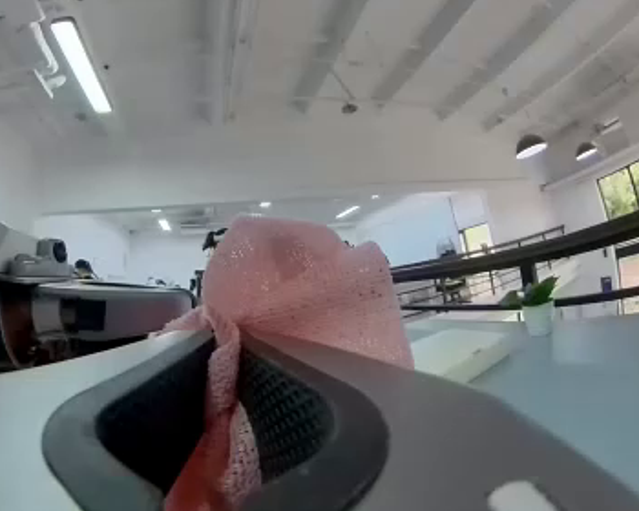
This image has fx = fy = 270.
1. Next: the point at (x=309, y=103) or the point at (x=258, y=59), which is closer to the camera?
The point at (x=258, y=59).
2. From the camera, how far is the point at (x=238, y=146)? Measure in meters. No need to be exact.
3.7 m.
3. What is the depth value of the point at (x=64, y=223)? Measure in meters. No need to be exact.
3.1 m.
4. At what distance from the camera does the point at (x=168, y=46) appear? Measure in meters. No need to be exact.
2.0 m.
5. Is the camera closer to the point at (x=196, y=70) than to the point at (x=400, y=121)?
Yep.
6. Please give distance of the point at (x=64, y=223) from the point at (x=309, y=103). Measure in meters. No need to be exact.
4.5 m.
